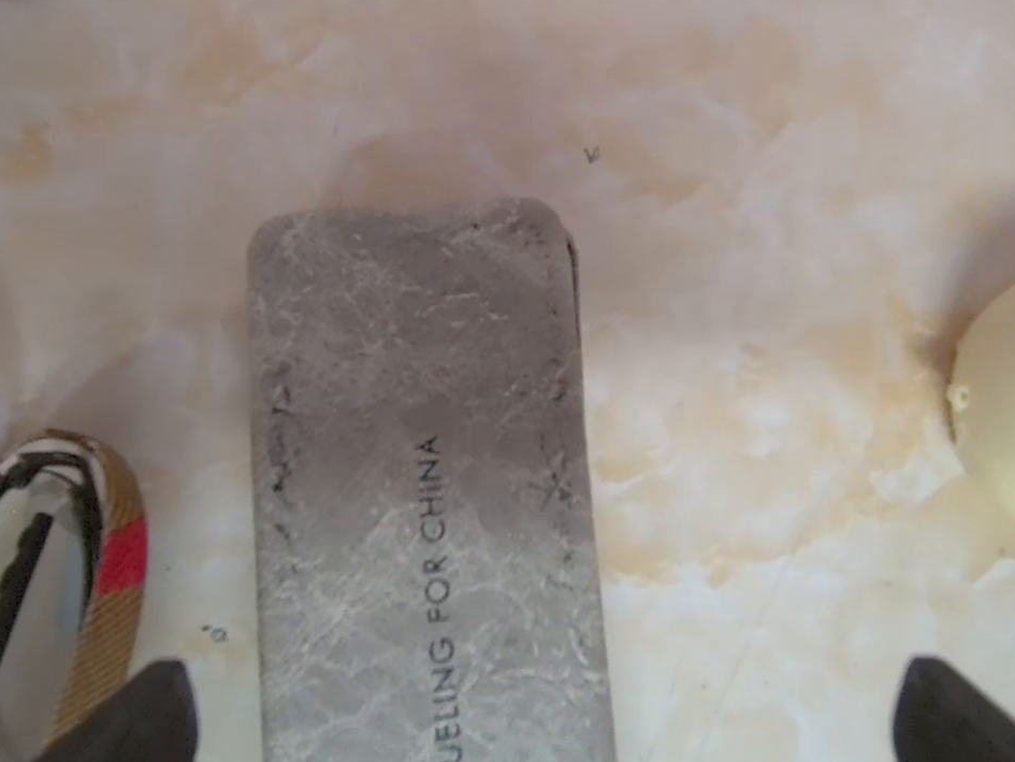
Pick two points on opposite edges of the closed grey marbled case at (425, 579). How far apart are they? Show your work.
Physical size ~ 6.4 cm
Edge pixels: (257, 589), (595, 569)
Size in the image = sqrt((595 - 257)**2 + (589 - 569)**2) = 339 px
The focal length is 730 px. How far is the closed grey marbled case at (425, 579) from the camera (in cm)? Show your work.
Depth = focal length * physical size / size in the image = 730 * 6.4 / 339 = 13.8 cm
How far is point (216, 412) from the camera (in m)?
0.168
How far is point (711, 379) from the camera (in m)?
0.188
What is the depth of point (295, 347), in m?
0.142
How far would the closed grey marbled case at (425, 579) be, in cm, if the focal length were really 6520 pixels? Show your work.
Depth = focal length * physical size / size in the image = 6520 * 6.4 / 339 = 123.1 cm
